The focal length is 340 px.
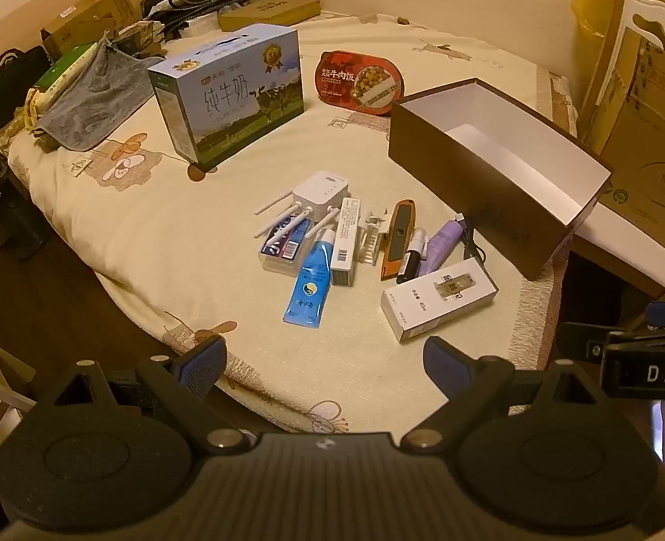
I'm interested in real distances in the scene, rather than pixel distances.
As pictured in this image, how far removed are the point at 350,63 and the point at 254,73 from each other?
9.10 inches

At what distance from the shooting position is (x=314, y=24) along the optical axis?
3.545 ft

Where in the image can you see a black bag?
(16, 81)

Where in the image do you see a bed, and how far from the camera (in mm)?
(153, 223), 534 mm

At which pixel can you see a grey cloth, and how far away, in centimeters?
(93, 90), 78.2 centimeters

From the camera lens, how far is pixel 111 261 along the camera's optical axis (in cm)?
49.3

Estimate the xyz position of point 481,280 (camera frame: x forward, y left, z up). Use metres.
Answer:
(0.415, -0.195, -0.015)

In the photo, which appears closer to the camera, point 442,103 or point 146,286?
point 146,286

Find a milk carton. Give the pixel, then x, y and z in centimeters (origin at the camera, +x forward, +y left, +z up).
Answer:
(231,99), at (54.5, 18.4, 30.9)

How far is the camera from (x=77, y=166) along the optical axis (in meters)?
0.66

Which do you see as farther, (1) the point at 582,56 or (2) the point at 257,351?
(1) the point at 582,56

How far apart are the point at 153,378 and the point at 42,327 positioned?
1361mm

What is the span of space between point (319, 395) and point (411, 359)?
0.12 meters

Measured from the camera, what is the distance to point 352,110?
714 mm

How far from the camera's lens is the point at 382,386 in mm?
380

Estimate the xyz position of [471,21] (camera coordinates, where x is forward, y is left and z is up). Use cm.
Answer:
(97.4, -54.4, 94.6)

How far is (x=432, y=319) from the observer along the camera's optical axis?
388 mm

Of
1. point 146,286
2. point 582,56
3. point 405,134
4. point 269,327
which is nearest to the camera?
point 269,327

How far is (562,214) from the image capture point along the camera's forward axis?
0.52 metres

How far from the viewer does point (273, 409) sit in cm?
38.0

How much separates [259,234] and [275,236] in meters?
0.02
